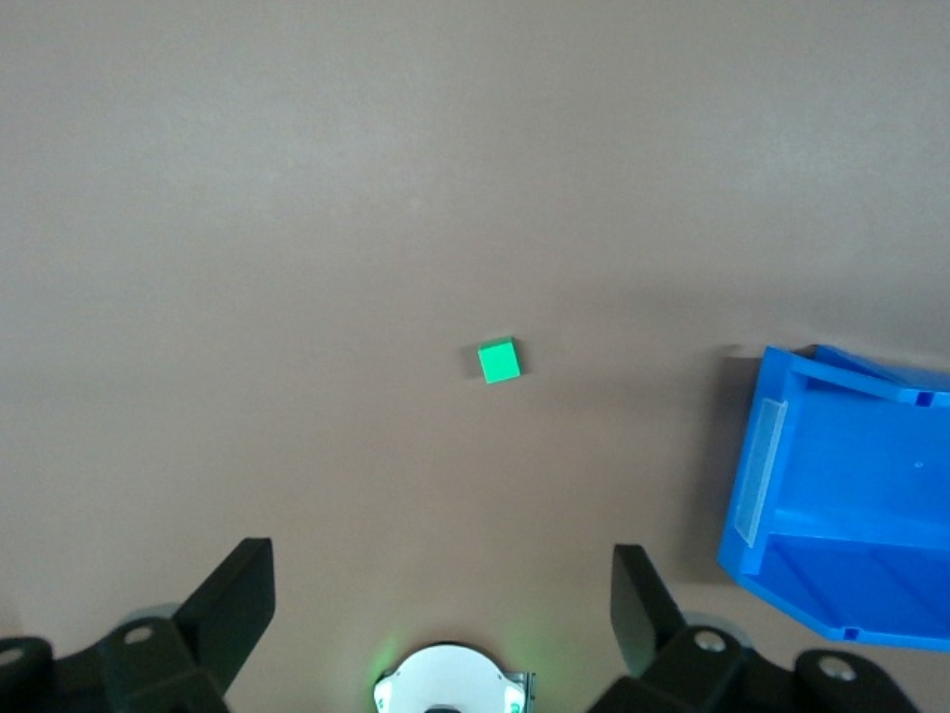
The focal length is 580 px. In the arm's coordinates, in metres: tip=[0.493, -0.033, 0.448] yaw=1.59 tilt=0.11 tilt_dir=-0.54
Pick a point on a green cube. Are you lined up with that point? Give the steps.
Green cube: pixel (500, 361)
Where the gripper would land: (493, 348)
Gap right in the image ≈ 0.007 m
Gap up in the image ≈ -0.013 m
Image right, in the arm's axes = (cos(yaw), sin(yaw)) = (cos(1.59), sin(1.59)) = (-0.019, 1.000)
Image up, in the arm's axes = (-sin(yaw), cos(yaw)) = (-1.000, -0.019)
Move = gap right × image right + gap up × image up = 0.007 × (-0.019, 1.000) + (-0.013) × (-1.000, -0.019) = (0.013, 0.007) m
Goal = tip + move = (0.493, -0.033) + (0.013, 0.007) = (0.506, -0.026) m
Distance to move = √(0.013² + 0.007²) = 0.015 m
Lined up (within 0.02 m)? 0.015 < 0.02, so yes
